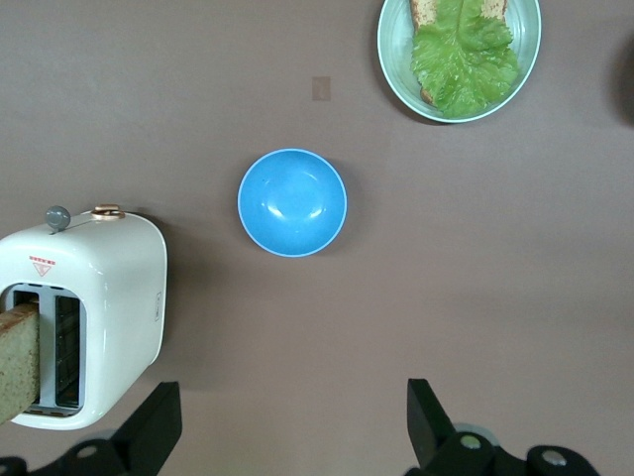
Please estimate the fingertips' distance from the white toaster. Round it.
roughly 31 centimeters
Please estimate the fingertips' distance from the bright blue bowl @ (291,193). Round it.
roughly 37 centimeters
